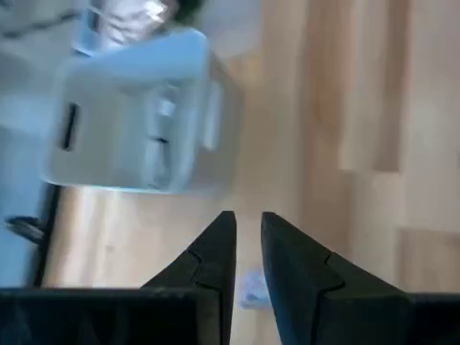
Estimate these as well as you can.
Looking down the gripper's axis, how far ahead of the tips is the white bin located at (145, 135) (centimeters)? Number only.

26.9

Is the target, the white bin located at (145, 135), left or right of where the fingers are?

left

